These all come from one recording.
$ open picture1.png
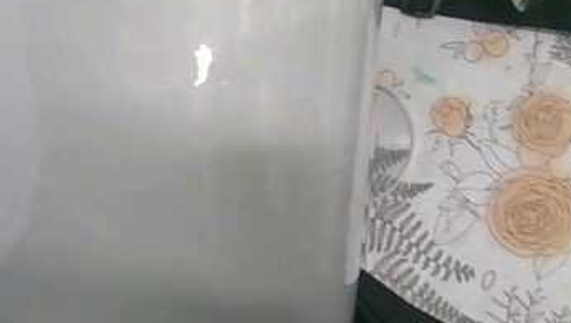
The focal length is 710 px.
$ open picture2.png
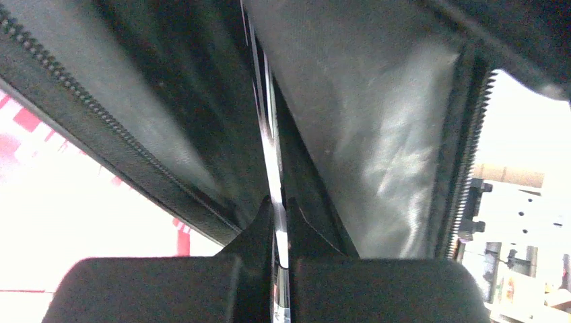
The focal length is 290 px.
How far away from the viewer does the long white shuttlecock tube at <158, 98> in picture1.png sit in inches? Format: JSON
{"result_in": 3.1}
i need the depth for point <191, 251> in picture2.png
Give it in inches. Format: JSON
{"result_in": 7.3}
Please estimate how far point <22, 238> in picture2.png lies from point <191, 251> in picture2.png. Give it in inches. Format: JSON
{"result_in": 3.6}
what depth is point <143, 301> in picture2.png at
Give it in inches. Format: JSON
{"result_in": 1.2}
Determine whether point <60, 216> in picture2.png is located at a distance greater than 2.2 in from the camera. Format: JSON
{"result": true}
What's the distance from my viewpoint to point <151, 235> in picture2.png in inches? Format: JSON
{"result_in": 6.4}
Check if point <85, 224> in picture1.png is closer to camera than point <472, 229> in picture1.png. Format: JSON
{"result": true}
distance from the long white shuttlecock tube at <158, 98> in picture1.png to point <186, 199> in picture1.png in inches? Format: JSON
{"result_in": 0.5}
